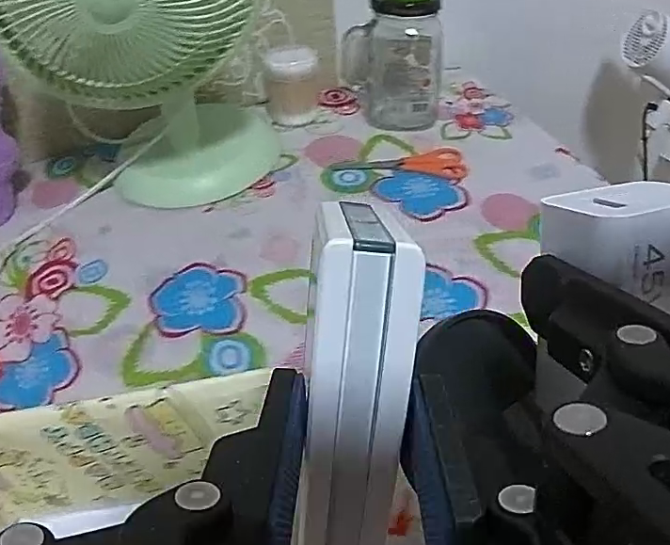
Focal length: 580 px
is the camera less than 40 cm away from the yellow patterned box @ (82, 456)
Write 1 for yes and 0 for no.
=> 1
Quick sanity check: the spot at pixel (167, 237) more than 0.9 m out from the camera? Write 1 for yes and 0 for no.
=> 0
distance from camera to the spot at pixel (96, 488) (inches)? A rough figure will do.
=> 11 in.
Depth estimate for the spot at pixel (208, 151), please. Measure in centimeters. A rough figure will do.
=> 54 cm.
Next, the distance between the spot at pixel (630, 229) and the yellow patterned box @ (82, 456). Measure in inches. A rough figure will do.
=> 10 in.
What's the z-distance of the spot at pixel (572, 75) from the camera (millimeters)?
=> 816 mm.
